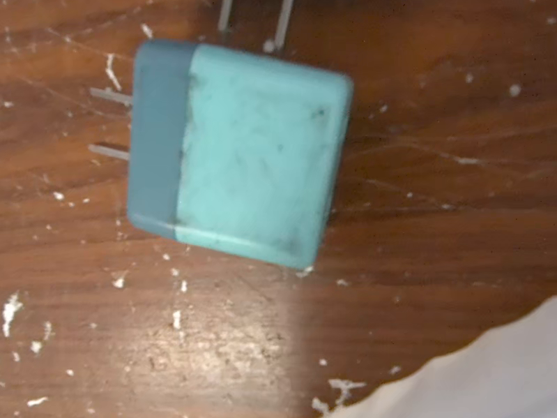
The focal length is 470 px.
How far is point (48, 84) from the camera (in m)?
0.138
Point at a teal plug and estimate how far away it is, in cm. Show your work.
Position in the image: (236, 118)
Edge pixels: (131, 129), (335, 174)
Apparent span = sqrt((335 - 131)^2 + (174 - 129)^2) = 209 px
Actual span ≈ 4.6 cm
Distance = focal length * actual span / apparent span = 470 * 4.6 / 209 = 10.3 cm
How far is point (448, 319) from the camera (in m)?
0.126
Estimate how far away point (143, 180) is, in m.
0.109
